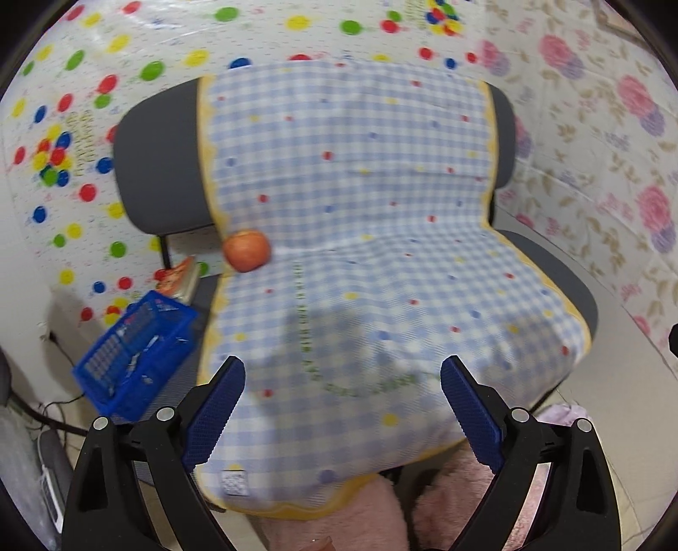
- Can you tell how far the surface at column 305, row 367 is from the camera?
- 27.4cm
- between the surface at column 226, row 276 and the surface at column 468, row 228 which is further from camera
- the surface at column 468, row 228
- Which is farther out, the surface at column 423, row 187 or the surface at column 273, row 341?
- the surface at column 423, row 187
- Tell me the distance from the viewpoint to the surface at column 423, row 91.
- 37.2cm
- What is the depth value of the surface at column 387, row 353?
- 27.1cm
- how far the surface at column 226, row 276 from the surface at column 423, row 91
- 50.3cm
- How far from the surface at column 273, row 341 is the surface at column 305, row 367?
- 5.8cm
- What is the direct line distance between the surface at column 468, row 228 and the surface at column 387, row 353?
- 40.2cm
